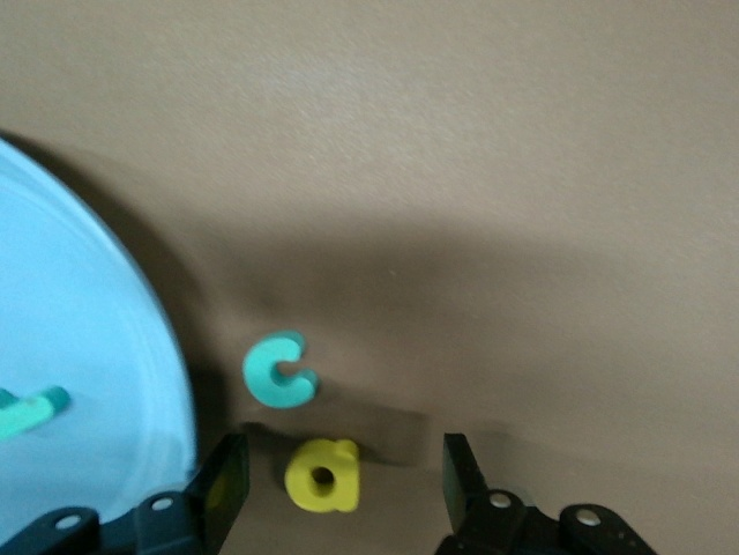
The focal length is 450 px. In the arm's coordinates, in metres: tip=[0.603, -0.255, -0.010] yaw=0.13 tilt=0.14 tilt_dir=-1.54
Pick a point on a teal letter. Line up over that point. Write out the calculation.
Teal letter: at (29, 412)
Going straight down, the gripper lands at: (344, 452)
Gap right in the picture: about -0.102 m
Gap up in the picture: about 0.024 m
Picture right, in the arm's axes = (cos(yaw), sin(yaw)) = (cos(0.13), sin(0.13)) = (0.992, 0.130)
Picture up, in the arm's axes = (-sin(yaw), cos(yaw)) = (-0.130, 0.992)
Move = gap right * picture right + gap up * picture up = -0.102 * (0.992, 0.130) + 0.024 * (-0.130, 0.992) = (-0.104, 0.011) m
Target = tip + move = (0.603, -0.255) + (-0.104, 0.011) = (0.499, -0.244) m
Length of the move = sqrt((-0.104)^2 + 0.011^2) = 0.105 m
Lined up already (within 0.02 m)? 0.105 >= 0.02, so no
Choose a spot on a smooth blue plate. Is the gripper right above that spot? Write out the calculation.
Smooth blue plate: at (68, 334)
Going straight down, the gripper lands at: (344, 452)
Gap right in the picture: about -0.089 m
Gap up in the picture: about 0.050 m
Picture right, in the arm's axes = (cos(yaw), sin(yaw)) = (cos(0.13), sin(0.13)) = (0.992, 0.130)
Picture up, in the arm's axes = (-sin(yaw), cos(yaw)) = (-0.130, 0.992)
Move = gap right * picture right + gap up * picture up = -0.089 * (0.992, 0.130) + 0.050 * (-0.130, 0.992) = (-0.095, 0.038) m
Target = tip + move = (0.603, -0.255) + (-0.095, 0.038) = (0.508, -0.217) m
Length of the move = sqrt((-0.095)^2 + 0.038^2) = 0.102 m
Lined up (within 0.02 m)? 0.102 >= 0.02, so no
